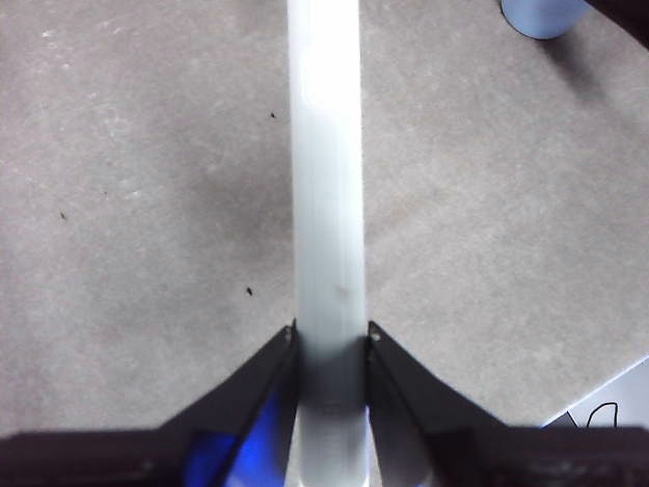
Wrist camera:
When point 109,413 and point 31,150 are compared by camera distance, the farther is point 31,150.
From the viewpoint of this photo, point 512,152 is thirty-two centimetres away.
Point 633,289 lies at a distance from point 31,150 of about forty centimetres.
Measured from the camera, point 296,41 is twelve centimetres away.
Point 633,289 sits thirty centimetres from the camera.
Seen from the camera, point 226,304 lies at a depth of twenty-eight centimetres.
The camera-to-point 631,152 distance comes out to thirty-three centimetres.
